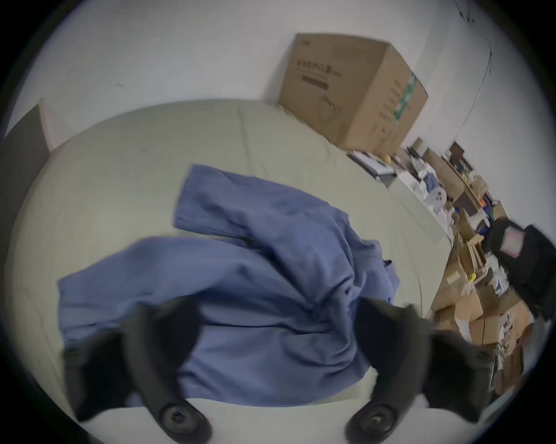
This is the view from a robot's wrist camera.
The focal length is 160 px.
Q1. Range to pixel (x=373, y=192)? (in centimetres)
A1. ~45.3 centimetres

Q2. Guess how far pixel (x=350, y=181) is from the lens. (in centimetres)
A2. ~44.3 centimetres

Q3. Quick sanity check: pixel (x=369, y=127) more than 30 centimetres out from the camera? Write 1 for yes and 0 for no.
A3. 1

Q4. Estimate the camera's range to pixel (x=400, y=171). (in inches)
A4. ~27.1 inches

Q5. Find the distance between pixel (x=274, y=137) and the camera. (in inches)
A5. ~19.2 inches

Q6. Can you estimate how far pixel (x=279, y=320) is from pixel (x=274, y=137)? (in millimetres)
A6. ~503 millimetres

